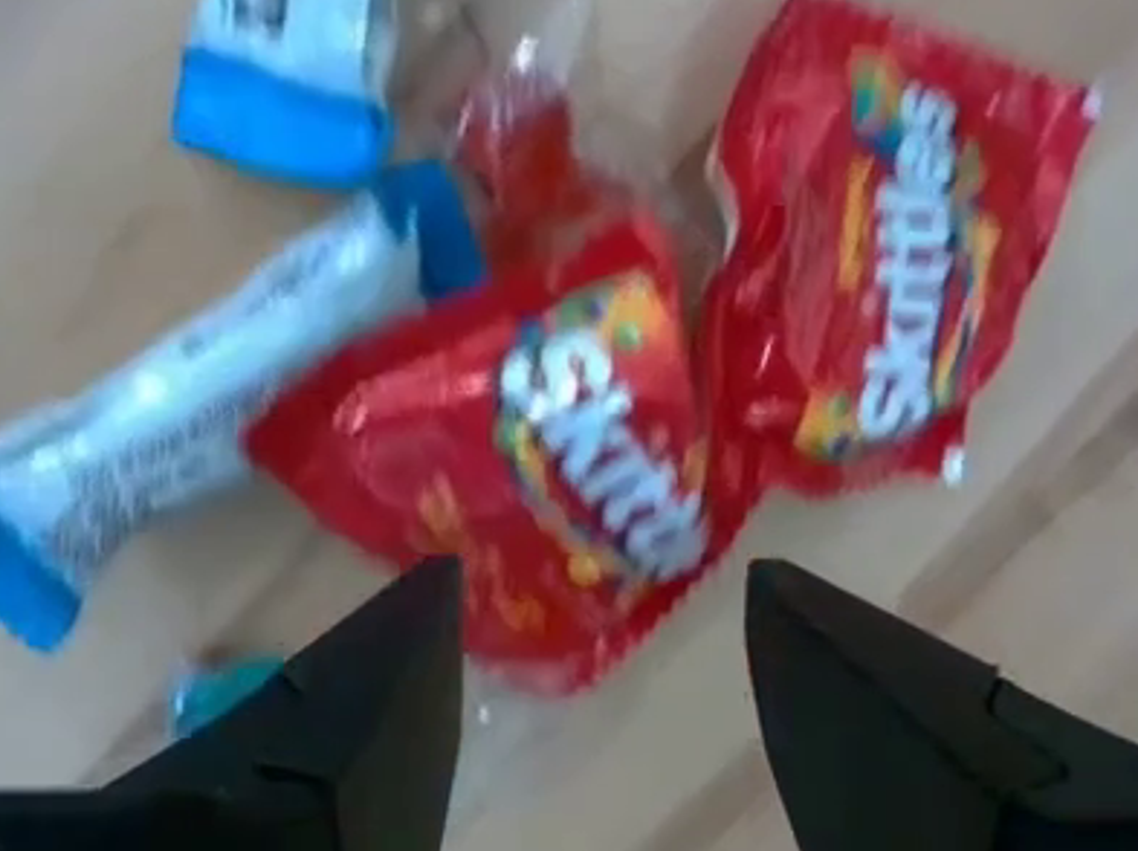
Input: Measure the red packet at (899, 146) for me, longest side. I need it in centimeters. Round it. Just the number.
Output: 8
